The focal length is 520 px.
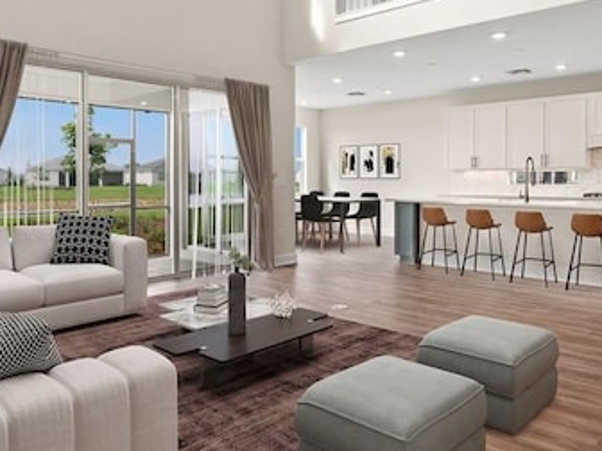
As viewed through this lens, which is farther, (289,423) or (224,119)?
(224,119)

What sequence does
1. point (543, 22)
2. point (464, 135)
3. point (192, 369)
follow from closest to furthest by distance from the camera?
point (192, 369)
point (543, 22)
point (464, 135)

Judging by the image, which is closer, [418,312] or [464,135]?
[418,312]

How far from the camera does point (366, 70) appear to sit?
301 inches

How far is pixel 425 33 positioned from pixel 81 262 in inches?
168

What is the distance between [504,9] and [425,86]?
13.3 feet

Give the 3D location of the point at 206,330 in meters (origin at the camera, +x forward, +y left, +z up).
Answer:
(3.55, 0.63, -0.68)

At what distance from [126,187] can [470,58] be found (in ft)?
15.5

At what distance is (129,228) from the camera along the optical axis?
245 inches

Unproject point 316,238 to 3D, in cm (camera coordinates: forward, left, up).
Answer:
(1032, -29, -22)

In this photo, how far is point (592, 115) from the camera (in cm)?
787

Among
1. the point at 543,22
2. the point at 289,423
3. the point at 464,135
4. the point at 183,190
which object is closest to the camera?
the point at 289,423

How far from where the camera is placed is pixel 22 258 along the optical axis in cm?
451

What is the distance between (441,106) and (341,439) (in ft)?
29.4

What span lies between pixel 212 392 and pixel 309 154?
928 cm

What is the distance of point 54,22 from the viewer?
4.94 metres

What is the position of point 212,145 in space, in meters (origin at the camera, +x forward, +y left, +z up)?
(6.52, 1.12, 1.02)

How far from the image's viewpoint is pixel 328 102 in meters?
11.1

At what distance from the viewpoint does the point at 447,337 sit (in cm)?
290

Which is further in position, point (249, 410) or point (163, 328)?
point (163, 328)

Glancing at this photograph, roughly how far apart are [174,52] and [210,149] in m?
1.25

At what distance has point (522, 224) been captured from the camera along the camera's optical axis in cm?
614

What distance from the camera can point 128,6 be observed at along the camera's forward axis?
5.48 metres
